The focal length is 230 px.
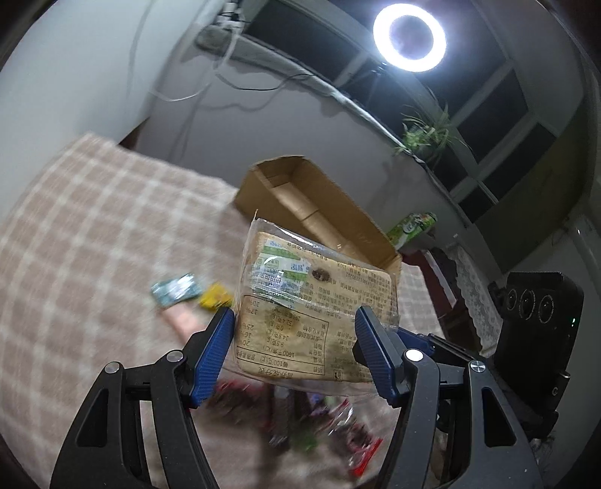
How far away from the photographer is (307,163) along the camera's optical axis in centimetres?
40.9

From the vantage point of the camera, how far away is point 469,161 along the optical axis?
1579 mm

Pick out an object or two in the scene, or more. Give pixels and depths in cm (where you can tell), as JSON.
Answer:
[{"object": "plant", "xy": [424, 131], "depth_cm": 66.1}, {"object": "clear-wrapped sandwich pack", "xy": [311, 301]}, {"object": "ring light", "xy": [409, 36]}, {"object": "checked cloth", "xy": [94, 225]}]

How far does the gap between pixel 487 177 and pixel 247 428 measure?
2606mm

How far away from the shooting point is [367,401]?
0.237 metres

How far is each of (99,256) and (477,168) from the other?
2570 millimetres

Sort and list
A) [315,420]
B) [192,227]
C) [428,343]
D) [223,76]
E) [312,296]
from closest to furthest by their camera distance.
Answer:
1. [312,296]
2. [428,343]
3. [315,420]
4. [192,227]
5. [223,76]

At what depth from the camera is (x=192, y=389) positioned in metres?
0.061

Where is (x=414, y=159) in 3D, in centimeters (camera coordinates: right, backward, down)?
(46.0, -76.5, -35.1)

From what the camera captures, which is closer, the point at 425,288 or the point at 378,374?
the point at 378,374

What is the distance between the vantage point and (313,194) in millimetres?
428

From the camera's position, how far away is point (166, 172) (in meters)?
0.269

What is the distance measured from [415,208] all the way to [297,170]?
0.781m

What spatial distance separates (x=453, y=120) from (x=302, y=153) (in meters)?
1.523

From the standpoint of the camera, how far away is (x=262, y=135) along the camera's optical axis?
654 mm

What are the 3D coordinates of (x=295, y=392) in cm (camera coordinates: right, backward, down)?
(-0.1, -18.6, 13.1)

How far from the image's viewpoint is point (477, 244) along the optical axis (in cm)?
112.6

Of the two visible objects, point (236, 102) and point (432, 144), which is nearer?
point (236, 102)
